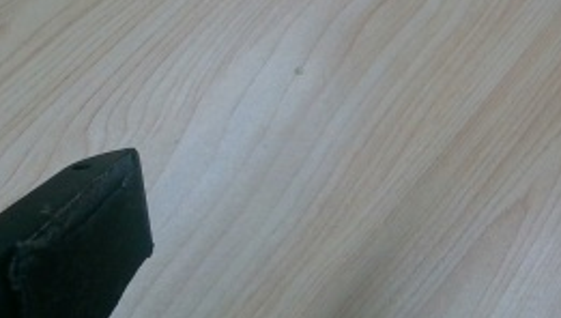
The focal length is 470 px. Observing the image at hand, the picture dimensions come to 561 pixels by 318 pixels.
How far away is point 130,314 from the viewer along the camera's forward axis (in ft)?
0.567

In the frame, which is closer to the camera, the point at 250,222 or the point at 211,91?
the point at 250,222

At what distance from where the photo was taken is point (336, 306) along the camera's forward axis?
170 millimetres

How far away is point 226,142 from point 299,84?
0.043 m

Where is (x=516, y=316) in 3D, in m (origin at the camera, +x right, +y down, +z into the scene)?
(0.089, 0.059, 0.164)

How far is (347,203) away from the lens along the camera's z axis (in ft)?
0.613

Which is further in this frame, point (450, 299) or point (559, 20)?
point (559, 20)

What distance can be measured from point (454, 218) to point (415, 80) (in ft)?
0.222

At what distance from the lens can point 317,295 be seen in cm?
17.2

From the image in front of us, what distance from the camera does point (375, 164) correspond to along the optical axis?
0.194 m

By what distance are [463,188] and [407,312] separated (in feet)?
0.188

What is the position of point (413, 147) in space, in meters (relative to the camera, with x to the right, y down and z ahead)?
(0.058, -0.005, 0.196)

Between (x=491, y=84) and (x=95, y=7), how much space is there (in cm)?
19.1

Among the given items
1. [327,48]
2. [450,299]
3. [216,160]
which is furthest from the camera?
[327,48]

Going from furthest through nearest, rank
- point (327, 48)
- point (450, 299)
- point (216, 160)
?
point (327, 48) > point (216, 160) > point (450, 299)

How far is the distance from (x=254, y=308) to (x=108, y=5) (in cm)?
16.1

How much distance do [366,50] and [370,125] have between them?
4.1cm

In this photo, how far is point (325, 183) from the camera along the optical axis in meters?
0.191

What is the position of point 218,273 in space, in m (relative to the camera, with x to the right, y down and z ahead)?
(-0.023, 0.043, 0.177)

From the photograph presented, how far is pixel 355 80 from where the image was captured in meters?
0.213

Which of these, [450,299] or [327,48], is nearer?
[450,299]

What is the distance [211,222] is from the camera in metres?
0.186

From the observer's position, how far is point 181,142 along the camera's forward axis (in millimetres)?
202
